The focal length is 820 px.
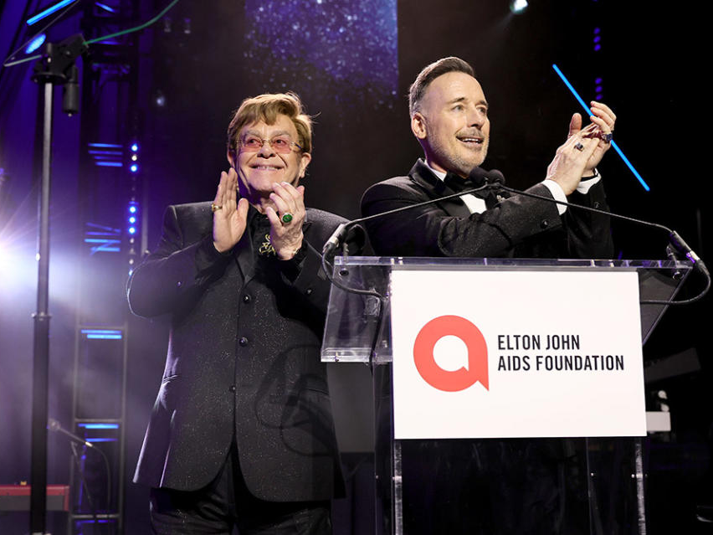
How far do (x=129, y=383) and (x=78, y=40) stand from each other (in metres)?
3.31

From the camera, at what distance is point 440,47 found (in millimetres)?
4778

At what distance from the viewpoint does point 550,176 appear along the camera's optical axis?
201 centimetres

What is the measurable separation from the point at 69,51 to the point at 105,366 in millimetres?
3344

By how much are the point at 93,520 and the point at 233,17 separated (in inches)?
119

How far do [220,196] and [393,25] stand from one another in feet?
10.5

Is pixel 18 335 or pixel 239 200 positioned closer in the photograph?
pixel 239 200

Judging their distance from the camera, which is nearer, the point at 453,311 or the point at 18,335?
the point at 453,311

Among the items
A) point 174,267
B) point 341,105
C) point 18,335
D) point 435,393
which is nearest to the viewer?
point 435,393

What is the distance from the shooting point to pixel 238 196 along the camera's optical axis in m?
2.21

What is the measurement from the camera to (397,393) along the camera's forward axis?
1.35 m

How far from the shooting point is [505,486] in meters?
1.43

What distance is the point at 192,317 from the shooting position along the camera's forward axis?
1937 mm

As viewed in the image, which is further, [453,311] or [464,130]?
[464,130]

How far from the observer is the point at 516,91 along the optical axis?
4740 millimetres

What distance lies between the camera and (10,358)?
6.23 meters

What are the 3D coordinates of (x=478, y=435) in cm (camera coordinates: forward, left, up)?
(138, -20, -28)

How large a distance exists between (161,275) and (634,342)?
1.07 meters

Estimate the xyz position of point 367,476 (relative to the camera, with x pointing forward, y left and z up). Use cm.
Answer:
(446, -6, -114)

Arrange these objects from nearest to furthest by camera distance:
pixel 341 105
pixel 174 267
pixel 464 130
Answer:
pixel 174 267
pixel 464 130
pixel 341 105

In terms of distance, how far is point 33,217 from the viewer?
6.14 metres

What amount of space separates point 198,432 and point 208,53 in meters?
3.43

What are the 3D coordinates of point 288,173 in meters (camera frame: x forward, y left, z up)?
(2.10, 0.18, 0.24)
